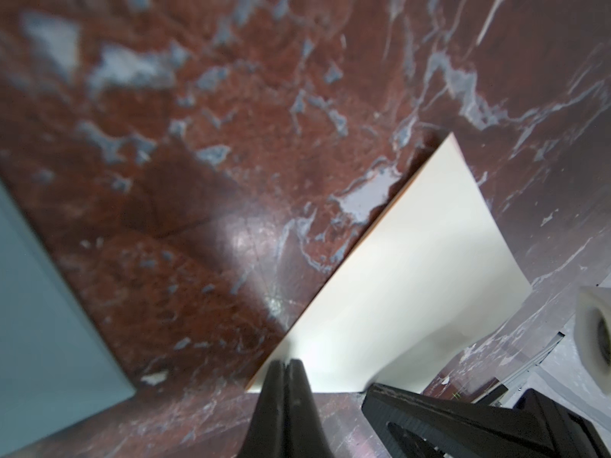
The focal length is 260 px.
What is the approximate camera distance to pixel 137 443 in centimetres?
7.8

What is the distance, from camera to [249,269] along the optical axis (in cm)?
6.8

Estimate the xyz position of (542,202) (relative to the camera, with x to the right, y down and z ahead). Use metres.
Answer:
(0.129, -0.014, 0.151)

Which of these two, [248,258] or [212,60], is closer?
[212,60]

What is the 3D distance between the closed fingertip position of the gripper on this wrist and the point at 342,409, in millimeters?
81

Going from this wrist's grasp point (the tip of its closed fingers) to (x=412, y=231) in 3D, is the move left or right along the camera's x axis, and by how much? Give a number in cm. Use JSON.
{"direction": "right", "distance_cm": 4.6}

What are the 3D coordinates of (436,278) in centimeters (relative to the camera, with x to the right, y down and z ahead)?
(6.1, 2.2, 12.6)

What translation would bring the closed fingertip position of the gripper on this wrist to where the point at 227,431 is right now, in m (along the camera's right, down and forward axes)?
(-0.024, 0.027, 0.006)

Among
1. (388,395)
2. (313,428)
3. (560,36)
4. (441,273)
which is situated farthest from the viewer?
(388,395)

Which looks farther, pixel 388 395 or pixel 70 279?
pixel 388 395

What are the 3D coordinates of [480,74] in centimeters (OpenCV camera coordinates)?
(5.0, -4.2, 7.8)

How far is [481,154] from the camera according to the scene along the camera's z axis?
9.8cm

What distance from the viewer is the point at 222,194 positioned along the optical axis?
5.4cm

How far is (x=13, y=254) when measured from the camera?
3.9 centimetres

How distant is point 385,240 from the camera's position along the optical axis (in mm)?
92

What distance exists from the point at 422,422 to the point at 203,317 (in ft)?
0.422

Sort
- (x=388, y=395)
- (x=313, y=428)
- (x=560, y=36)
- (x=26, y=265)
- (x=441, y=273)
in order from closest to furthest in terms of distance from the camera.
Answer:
(x=26, y=265)
(x=313, y=428)
(x=560, y=36)
(x=441, y=273)
(x=388, y=395)

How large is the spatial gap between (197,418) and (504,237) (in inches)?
6.60

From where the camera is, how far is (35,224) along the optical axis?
4.0 cm

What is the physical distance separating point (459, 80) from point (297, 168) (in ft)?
0.173

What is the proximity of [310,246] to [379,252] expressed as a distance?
0.097ft

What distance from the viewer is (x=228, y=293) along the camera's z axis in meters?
0.068

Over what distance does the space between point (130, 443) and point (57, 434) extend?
0.87 inches

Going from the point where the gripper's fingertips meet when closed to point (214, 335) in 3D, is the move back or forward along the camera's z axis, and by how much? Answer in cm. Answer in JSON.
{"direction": "back", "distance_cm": 2.2}

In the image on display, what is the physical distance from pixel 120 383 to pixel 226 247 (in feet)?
0.147

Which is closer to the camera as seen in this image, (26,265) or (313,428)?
(26,265)

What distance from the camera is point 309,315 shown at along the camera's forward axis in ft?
0.297
